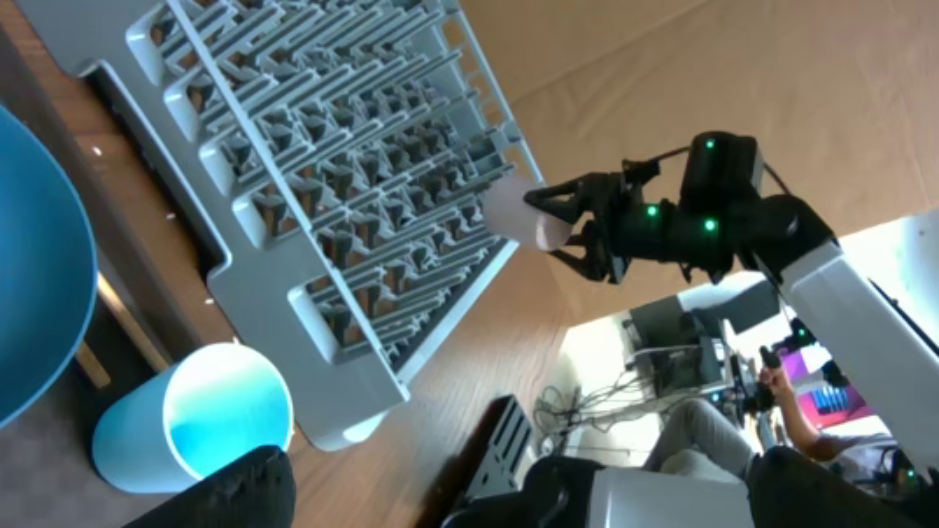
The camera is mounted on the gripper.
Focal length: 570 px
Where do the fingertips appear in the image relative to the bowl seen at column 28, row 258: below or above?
below
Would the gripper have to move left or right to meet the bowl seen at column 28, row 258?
left
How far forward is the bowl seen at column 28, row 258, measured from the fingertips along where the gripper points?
about 19.6 centimeters
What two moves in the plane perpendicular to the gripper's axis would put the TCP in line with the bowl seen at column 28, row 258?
left: 25.9 centimeters, down: 5.0 centimeters
